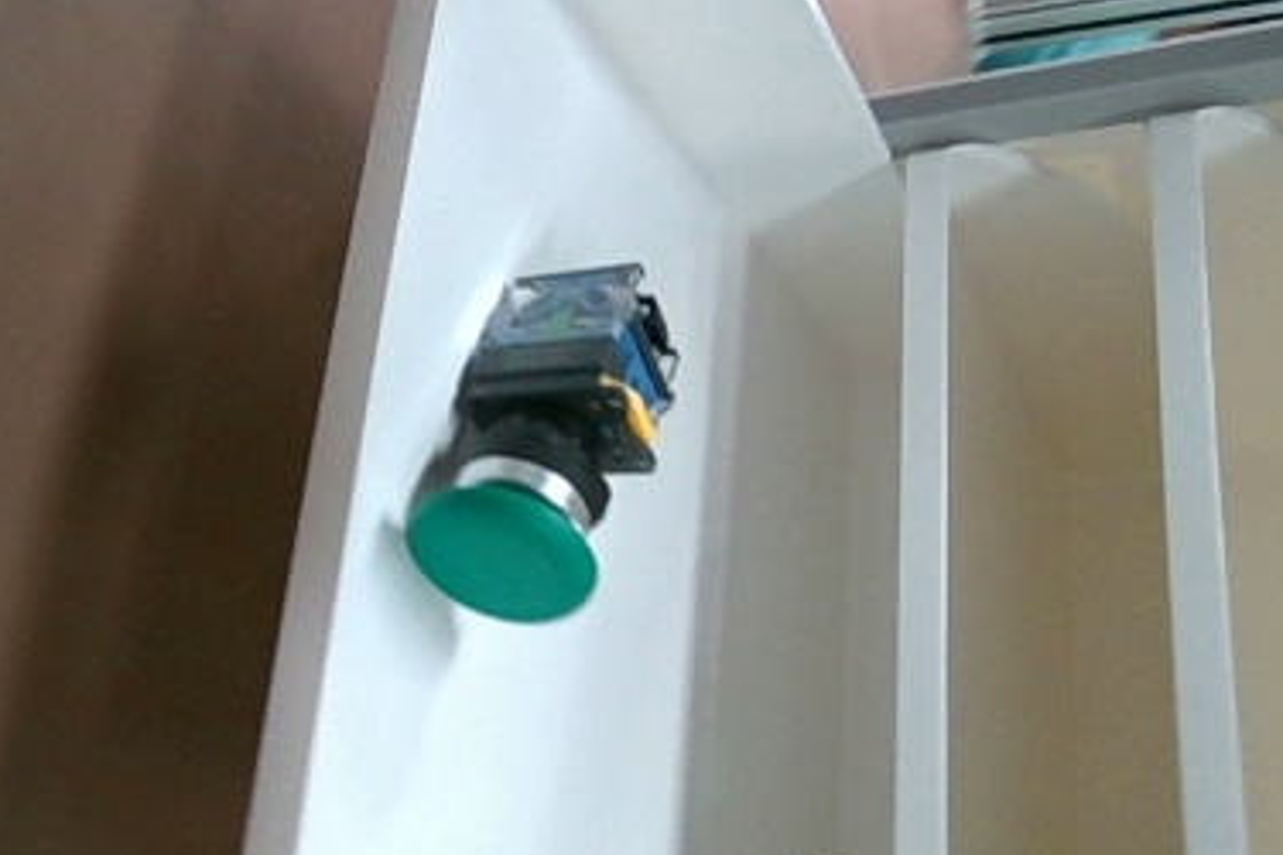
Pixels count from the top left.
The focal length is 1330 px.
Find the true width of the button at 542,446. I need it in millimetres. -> approximately 43 mm
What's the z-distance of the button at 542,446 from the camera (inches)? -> approximately 10.4 in
